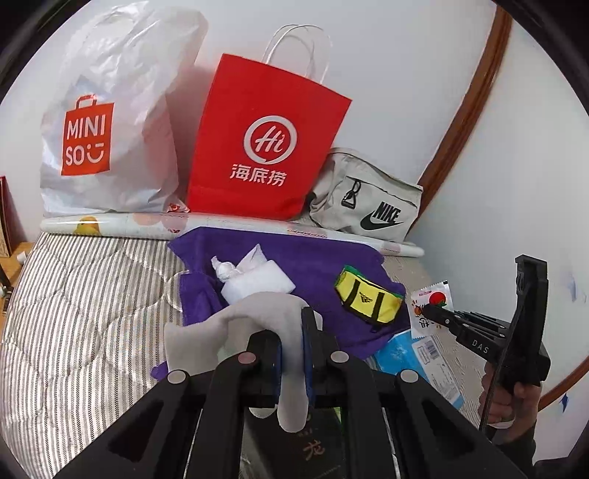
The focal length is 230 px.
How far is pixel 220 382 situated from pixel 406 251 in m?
0.61

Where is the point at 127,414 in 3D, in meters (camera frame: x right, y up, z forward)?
(-0.049, -0.047, 0.041)

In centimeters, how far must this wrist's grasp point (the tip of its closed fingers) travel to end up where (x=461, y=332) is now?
17.4

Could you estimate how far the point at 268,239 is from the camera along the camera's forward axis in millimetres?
352

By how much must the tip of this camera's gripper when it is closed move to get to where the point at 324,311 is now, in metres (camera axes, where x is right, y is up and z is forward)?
(0.050, -0.047, 0.195)

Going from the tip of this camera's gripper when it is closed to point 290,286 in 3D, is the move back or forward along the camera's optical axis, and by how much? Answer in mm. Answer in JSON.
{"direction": "forward", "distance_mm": 157}

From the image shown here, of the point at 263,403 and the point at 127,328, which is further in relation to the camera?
the point at 127,328

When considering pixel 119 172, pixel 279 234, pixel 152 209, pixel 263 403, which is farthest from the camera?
pixel 279 234

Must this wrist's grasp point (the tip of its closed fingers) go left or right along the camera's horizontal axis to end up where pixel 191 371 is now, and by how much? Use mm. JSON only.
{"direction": "left", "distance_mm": 62}

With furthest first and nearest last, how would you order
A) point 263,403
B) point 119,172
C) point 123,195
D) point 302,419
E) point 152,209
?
point 152,209, point 123,195, point 119,172, point 302,419, point 263,403

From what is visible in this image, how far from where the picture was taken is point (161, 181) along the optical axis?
0.936 ft

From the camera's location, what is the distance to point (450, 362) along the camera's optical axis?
348mm

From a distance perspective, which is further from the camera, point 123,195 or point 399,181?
point 399,181

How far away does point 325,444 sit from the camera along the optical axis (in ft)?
0.44

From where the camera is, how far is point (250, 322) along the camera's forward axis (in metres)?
0.10

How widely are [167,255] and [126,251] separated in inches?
2.57

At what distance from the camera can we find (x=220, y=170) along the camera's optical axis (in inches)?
13.33

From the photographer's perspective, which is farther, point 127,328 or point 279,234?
point 279,234

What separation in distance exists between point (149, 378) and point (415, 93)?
795 mm

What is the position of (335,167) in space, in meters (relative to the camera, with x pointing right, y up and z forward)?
(0.093, 0.181, 0.434)

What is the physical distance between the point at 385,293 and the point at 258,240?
0.23m

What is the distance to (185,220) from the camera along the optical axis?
0.986 ft

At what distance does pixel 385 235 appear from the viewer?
0.52 meters

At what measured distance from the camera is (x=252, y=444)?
12.5 centimetres

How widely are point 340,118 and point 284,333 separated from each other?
36.7 cm

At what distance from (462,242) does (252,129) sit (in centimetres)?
69.9

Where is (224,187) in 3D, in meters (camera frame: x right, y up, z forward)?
(-0.114, 0.116, 0.363)
